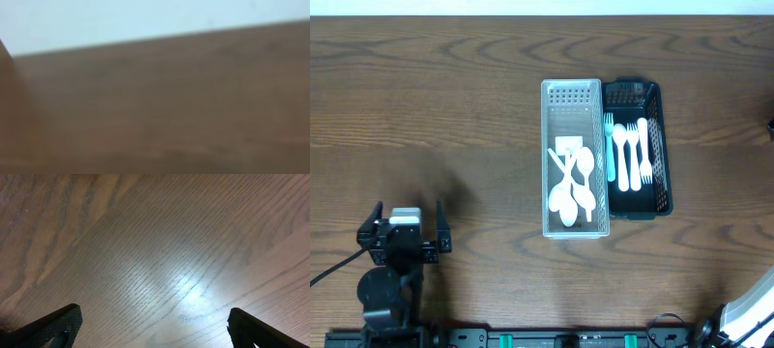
the point at (231,32) vs the point at (248,151) nearer camera: The point at (248,151)
the point at (94,114) camera distance: 46 cm
nearest pick (the point at (163,53), the point at (231,101)): The point at (231,101)
Euclidean distance the point at (231,101) to the point at (248,151): 10 cm
sensor-to-point at (300,91) distance: 37 cm
the point at (72,133) distance from lens: 43 cm
straight-line distance the point at (94,114) to the point at (163,53): 20 cm
